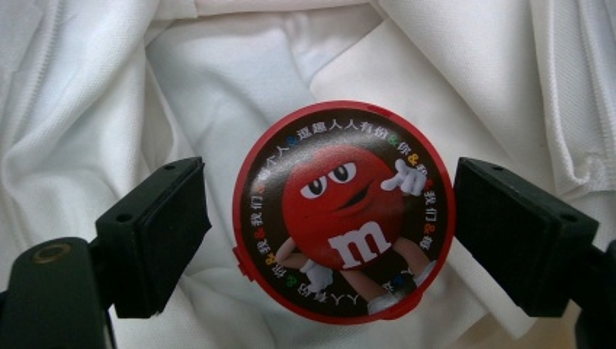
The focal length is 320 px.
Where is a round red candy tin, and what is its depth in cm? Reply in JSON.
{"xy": [345, 207], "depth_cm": 7.7}
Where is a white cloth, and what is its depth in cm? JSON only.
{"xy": [137, 90], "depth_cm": 13.3}
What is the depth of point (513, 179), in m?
0.081
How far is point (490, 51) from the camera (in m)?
0.133
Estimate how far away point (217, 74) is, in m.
0.167
